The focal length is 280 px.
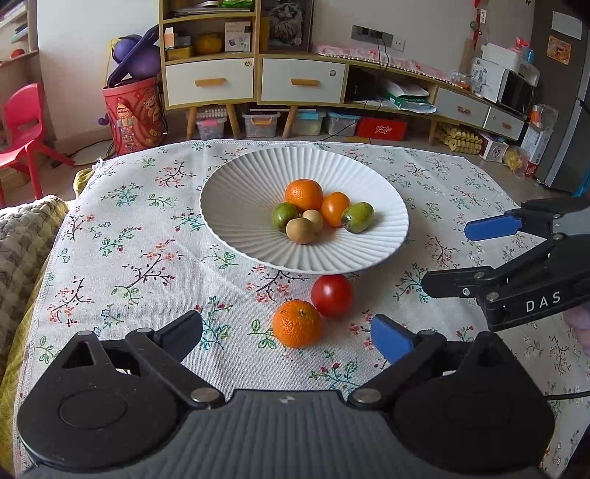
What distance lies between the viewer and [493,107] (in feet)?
3.799

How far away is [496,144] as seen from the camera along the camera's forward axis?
1339mm

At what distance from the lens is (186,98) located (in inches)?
37.23

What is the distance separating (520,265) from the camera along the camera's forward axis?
0.342 ft

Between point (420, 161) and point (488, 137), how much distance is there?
4.868 feet

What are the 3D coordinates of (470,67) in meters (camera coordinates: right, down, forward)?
(1.193, -1.201, 1.178)

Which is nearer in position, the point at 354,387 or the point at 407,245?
the point at 354,387

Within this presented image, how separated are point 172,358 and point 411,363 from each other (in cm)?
7.4

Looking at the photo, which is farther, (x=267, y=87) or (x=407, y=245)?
(x=267, y=87)

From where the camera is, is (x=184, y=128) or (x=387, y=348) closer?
(x=387, y=348)

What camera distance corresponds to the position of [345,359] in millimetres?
196

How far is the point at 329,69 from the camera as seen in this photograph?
3.178 ft

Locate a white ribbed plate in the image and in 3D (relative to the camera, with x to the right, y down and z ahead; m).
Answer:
(236,199), at (-0.053, -0.056, 0.282)

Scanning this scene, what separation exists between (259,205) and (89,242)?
0.196 metres

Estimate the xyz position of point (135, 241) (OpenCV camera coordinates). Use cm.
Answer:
(-15.9, -1.2, 25.6)

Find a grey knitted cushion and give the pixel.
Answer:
[22, 236]

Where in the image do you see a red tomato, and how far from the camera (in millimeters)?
[332,295], 203 millimeters

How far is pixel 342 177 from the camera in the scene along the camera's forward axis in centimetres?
32.3

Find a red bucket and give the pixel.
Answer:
(135, 114)

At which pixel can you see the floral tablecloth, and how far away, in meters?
[129, 258], 0.239 meters

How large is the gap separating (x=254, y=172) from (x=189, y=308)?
0.177 m

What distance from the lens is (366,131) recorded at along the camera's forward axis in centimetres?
127.0
